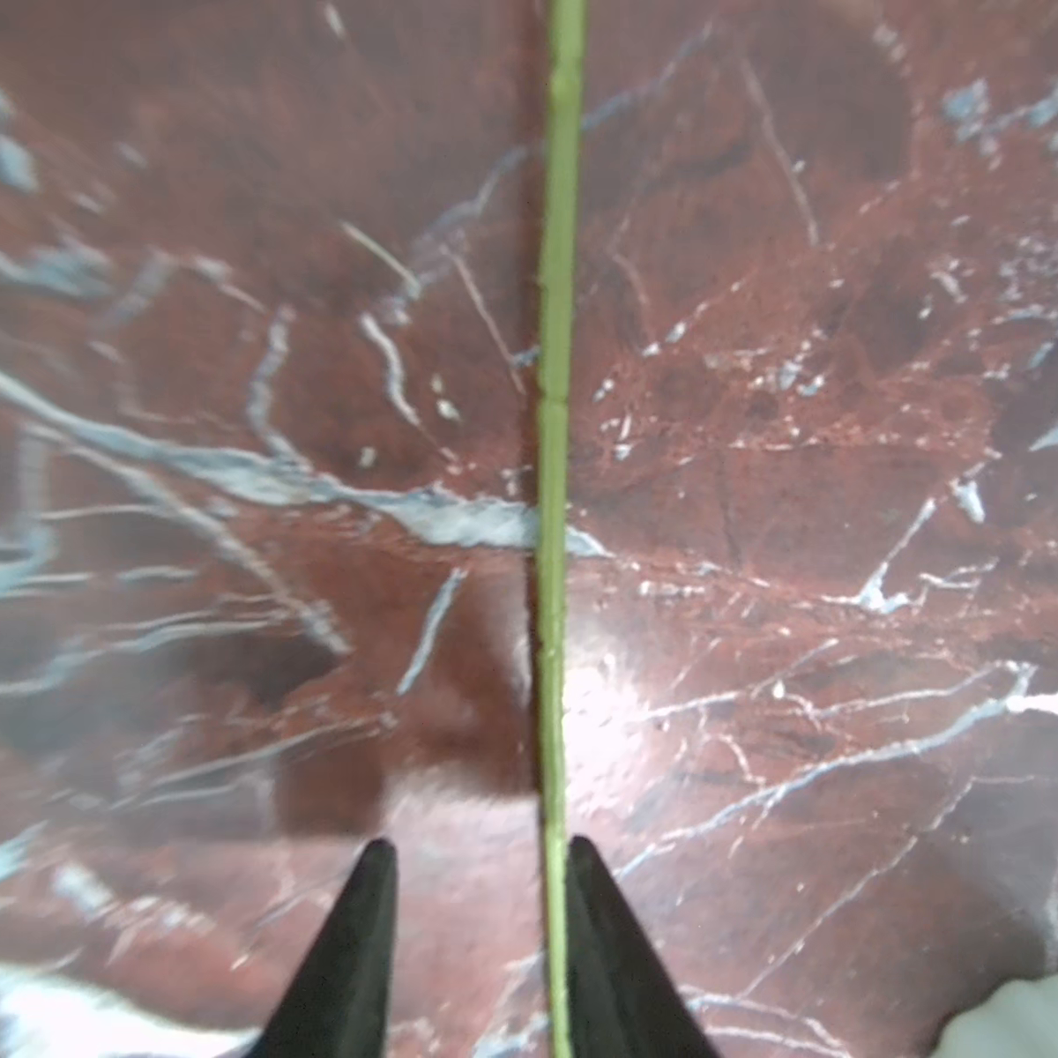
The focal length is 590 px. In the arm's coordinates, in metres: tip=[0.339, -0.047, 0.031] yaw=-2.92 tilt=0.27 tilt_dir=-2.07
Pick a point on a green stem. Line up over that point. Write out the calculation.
Green stem: at (552, 339)
Where the gripper would land: (467, 813)
Error right in the picture ~ 0.012 m
Error up in the picture ~ 0.075 m
Picture right, in the arm's axes = (cos(yaw), sin(yaw)) = (cos(-2.92), sin(-2.92)) = (-0.976, -0.220)
Picture up, in the arm's axes = (-sin(yaw), cos(yaw)) = (0.220, -0.976)
Move = error right * picture right + error up * picture up = 0.012 * (-0.976, -0.220) + 0.075 * (0.220, -0.976) = (0.005, -0.076) m
Goal = tip + move = (0.339, -0.047) + (0.005, -0.076) = (0.344, -0.123) m
Distance to move = sqrt(0.005**2 + (-0.076)**2) = 0.076 m
Already lined up (within 0.02 m)? 0.076 >= 0.02, so no
